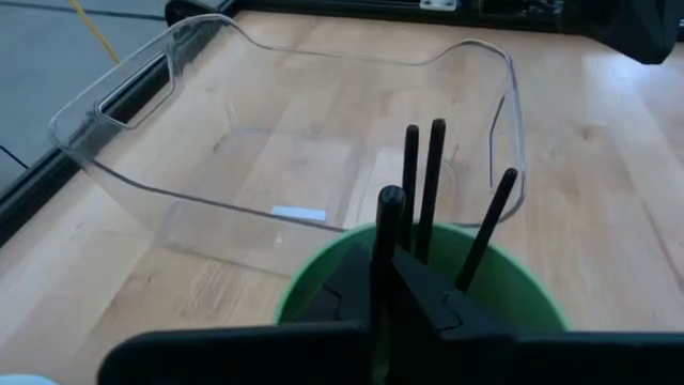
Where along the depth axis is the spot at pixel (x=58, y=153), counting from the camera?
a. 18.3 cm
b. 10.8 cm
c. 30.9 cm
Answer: c
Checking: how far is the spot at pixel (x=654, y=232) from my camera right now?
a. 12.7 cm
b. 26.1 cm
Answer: b
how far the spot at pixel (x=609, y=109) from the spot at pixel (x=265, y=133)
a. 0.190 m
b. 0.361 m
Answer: b
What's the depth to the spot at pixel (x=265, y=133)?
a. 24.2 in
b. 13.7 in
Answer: b
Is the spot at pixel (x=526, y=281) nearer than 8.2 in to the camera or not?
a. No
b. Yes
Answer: b
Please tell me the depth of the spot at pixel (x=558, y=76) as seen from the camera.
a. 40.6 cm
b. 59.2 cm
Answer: a
